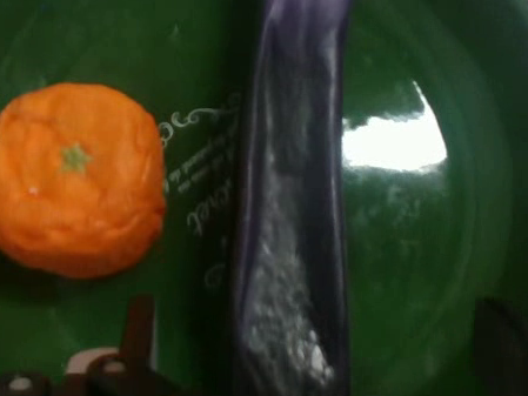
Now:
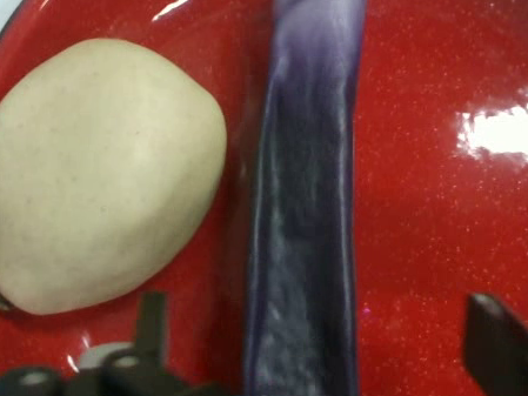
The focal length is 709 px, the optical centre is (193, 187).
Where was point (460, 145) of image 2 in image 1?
out of view
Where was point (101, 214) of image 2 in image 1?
out of view
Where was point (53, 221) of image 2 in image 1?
out of view
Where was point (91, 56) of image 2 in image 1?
out of view
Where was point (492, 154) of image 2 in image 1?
out of view
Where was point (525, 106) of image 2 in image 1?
out of view
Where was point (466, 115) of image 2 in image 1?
out of view
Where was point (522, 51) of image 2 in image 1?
out of view
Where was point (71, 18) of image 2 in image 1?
out of view
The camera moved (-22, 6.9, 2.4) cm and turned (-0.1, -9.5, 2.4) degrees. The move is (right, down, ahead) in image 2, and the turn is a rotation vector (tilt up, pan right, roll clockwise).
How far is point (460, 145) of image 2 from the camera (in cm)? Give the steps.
Match in image 1: out of view, so can't triangulate
Depth ~ 24.3 cm
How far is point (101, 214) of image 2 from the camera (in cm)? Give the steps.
Match in image 1: out of view, so can't triangulate
Depth ~ 20.1 cm
